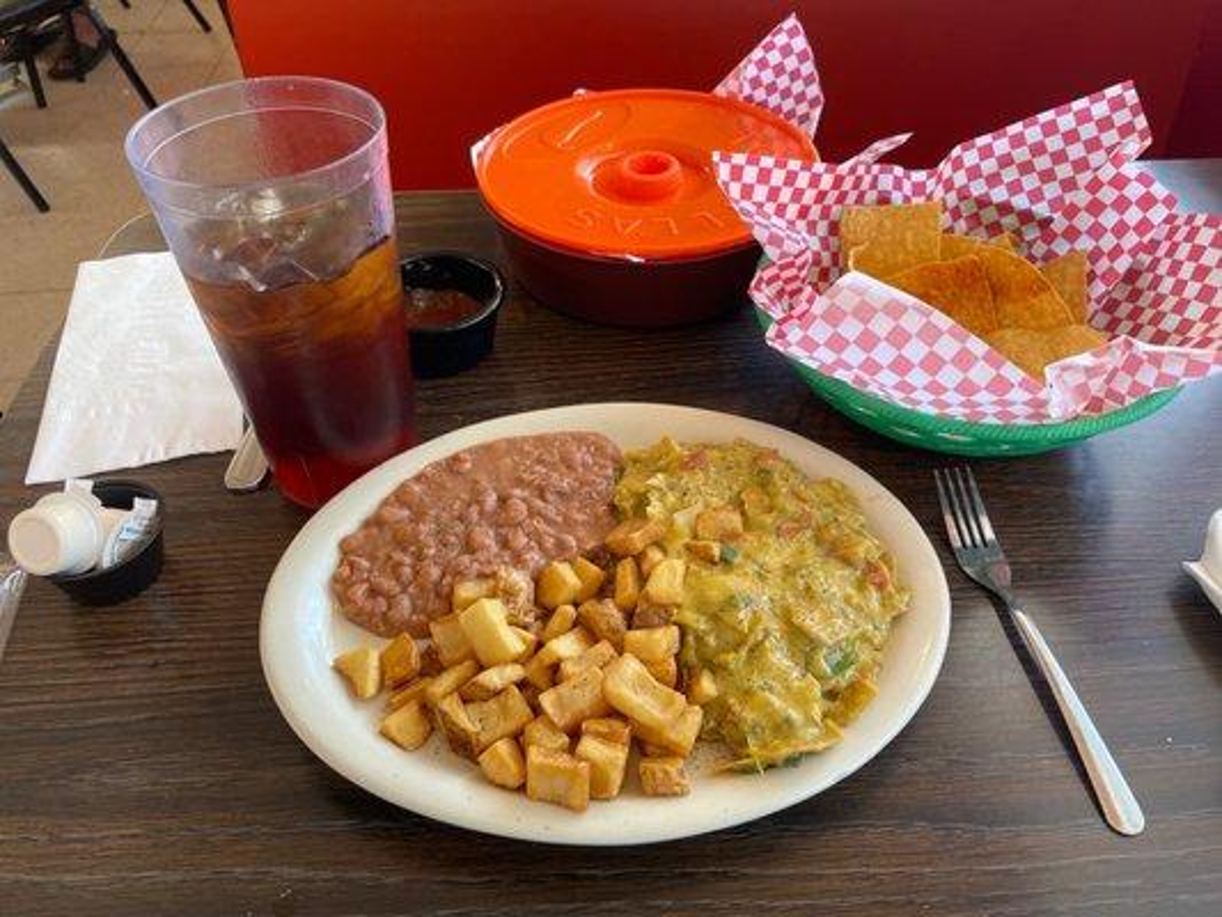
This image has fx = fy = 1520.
Q: Need the farther of the red and white checkered paper liner at (987,200) and the metal fork from the camera.
A: The red and white checkered paper liner
Q: who is bigger, the glass of iced tea or the white oval plate?
A: The white oval plate
Q: Which is further off, the orange pot lid at (631,173) or the white oval plate?
A: The orange pot lid
Q: Could you tell me how long the orange pot lid at (631,173) is in the real world?
A: 0.187 m
Q: how wide is the glass of iced tea, more than 0.2 m?
A: No
Q: depth of the green plastic basket
A: 0.714 m
Q: How far is the glass of iced tea from me, looking through this camera?
A: 0.669 m
